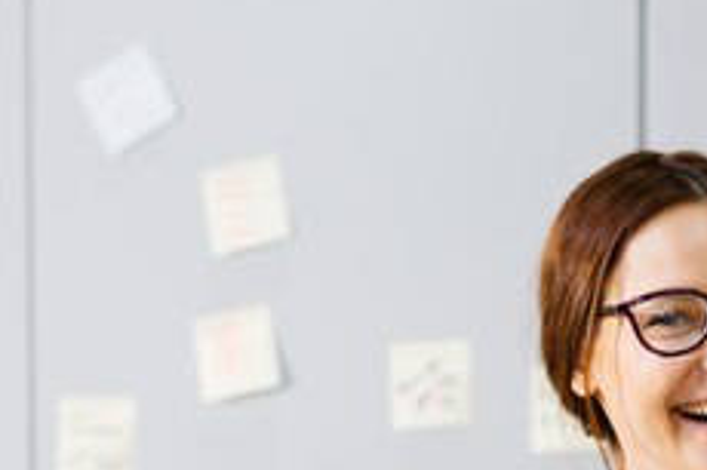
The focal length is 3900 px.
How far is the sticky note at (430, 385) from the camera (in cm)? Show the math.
Endpoints: (430, 340), (430, 430)
True size ≈ 7.7 cm
Size in pixels = 430 - 340 = 90 px
Distance from the camera = focal length × true size / size in pixels = 3900 × 7.7 / 90 = 333.7 cm
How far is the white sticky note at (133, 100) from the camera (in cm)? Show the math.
Endpoints: (103, 60), (147, 139)
True size ≈ 7.8 cm
Size in pixels = √((147 - 103)² + (139 - 60)²) = 90 px
Distance from the camera = focal length × true size / size in pixels = 3900 × 7.8 / 90 = 338.0 cm
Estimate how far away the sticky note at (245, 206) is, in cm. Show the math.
Endpoints: (236, 160), (253, 251)
True size ≈ 7.9 cm
Size in pixels = √((253 - 236)² + (251 - 160)²) = 93 px
Distance from the camera = focal length × true size / size in pixels = 3900 × 7.9 / 93 = 331.3 cm
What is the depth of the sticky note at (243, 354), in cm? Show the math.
Endpoints: (227, 310), (244, 400)
True size ≈ 7.9 cm
Size in pixels = √((244 - 227)² + (400 - 310)²) = 92 px
Distance from the camera = focal length × true size / size in pixels = 3900 × 7.9 / 92 = 334.9 cm
